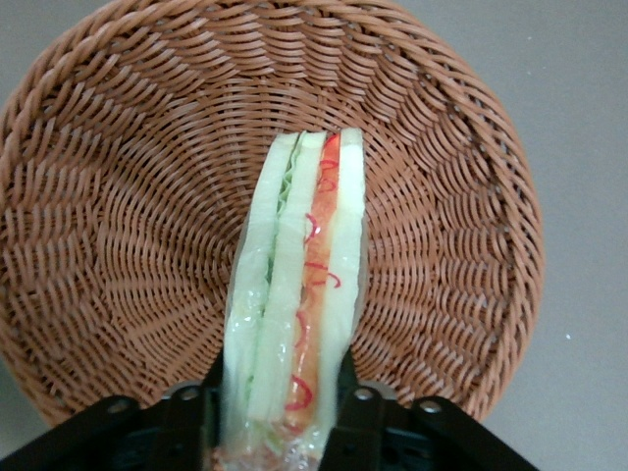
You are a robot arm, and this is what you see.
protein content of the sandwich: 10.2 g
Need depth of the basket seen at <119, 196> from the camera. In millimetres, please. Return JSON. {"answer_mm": 232}
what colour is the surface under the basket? it's grey.
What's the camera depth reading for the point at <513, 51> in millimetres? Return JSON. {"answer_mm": 225}
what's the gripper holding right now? it's holding a sandwich in a clear wrapper.
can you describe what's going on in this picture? a black gripper is holding a wrapped sandwich with white bread and green and orange-red filling over a round woven basket. the basket sits on a plain grey surface. nothing else seems to be in the basket.
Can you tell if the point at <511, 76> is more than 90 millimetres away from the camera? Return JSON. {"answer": true}
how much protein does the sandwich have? 10.2 g
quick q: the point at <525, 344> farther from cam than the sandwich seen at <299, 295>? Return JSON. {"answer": true}
